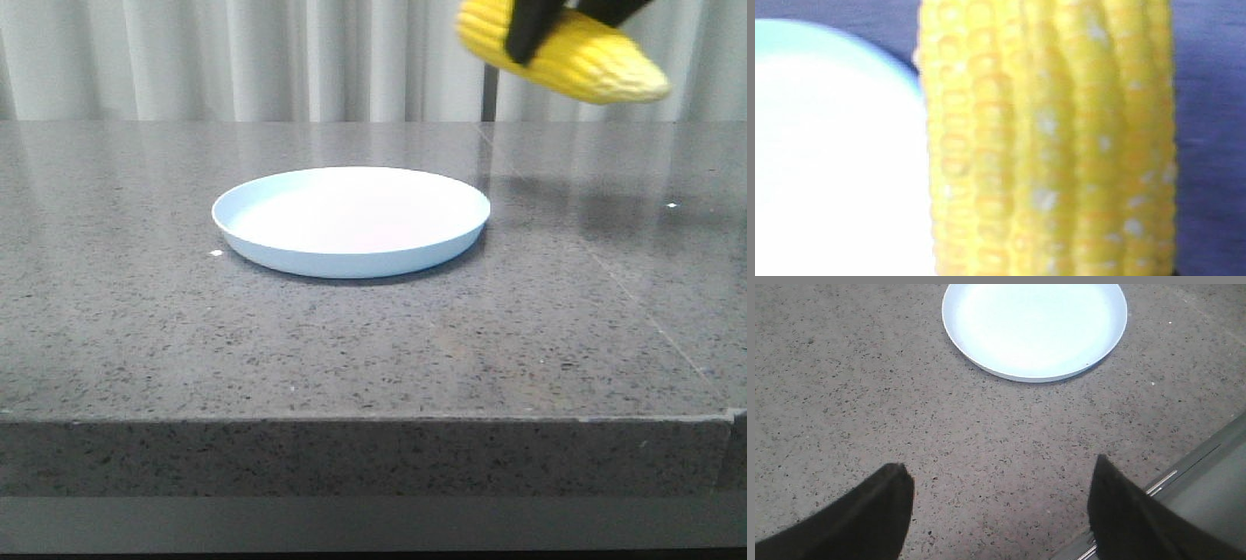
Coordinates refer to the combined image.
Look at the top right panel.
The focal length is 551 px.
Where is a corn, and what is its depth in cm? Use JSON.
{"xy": [1049, 174], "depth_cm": 8.4}
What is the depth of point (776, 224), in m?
0.24
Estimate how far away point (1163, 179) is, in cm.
9.2
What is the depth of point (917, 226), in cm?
23.9
